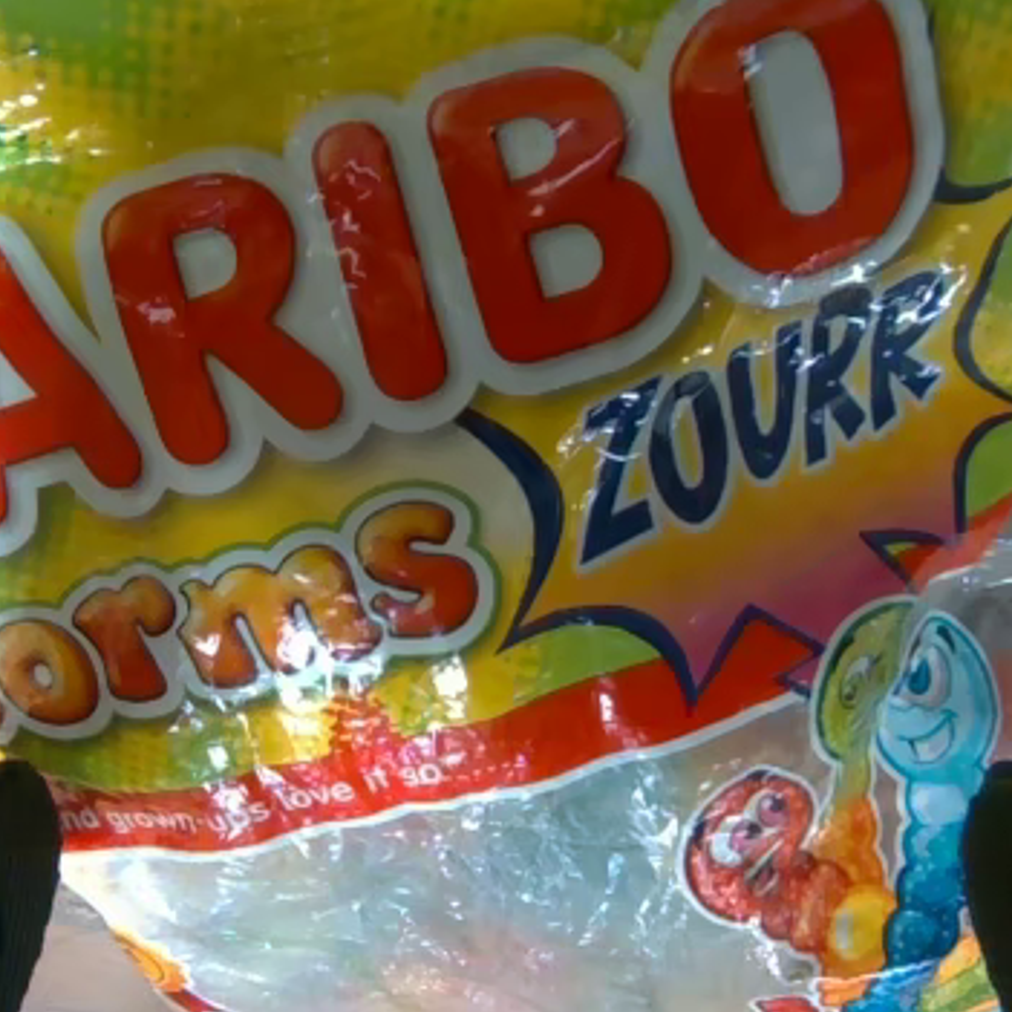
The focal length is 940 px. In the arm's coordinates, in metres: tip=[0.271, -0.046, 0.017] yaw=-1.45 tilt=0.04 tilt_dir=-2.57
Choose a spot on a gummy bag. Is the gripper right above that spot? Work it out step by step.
Gummy bag: pixel (344, 393)
Spot straight below the gripper: (502, 837)
Error right in the picture ≈ -0.013 m
Error up in the picture ≈ 0.047 m
Picture right, in the arm's axes = (cos(yaw), sin(yaw)) = (cos(-1.45), sin(-1.45)) = (0.121, -0.993)
Picture up, in the arm's axes = (-sin(yaw), cos(yaw)) = (0.993, 0.121)
Move = error right × picture right + error up × picture up = -0.013 × (0.121, -0.993) + 0.047 × (0.993, 0.121) = (0.045, 0.019) m
New position = tip + move = (0.271, -0.046) + (0.045, 0.019) = (0.316, -0.027) m
Distance to move = √(0.045² + 0.019²) = 0.049 m
Lined up (within 0.02 m)? 0.049 ≥ 0.02, so no
